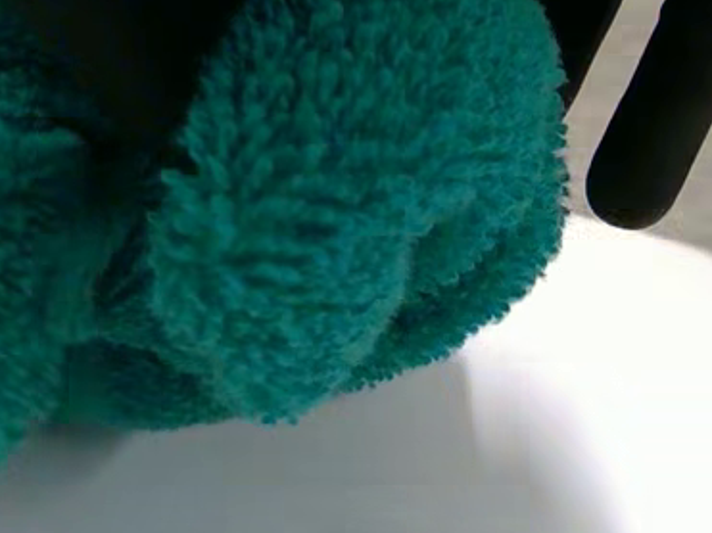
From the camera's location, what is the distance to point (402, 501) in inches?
7.20

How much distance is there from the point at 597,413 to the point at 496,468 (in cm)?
6.0

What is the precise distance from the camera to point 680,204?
1.719 ft

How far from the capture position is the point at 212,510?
166 millimetres

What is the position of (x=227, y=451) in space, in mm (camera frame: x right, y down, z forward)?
(-30, 44, 186)

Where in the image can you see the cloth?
[352,133]

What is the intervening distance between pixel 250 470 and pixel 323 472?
0.057 feet

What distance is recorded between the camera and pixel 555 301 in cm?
33.8

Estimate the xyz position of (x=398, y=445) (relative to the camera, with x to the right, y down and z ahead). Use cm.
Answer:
(1.1, 4.7, 20.4)

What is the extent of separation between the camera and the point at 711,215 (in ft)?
1.72

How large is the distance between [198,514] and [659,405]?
170 millimetres

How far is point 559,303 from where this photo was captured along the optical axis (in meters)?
0.34

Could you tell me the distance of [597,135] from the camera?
1.686 ft

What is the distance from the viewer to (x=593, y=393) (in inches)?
10.22
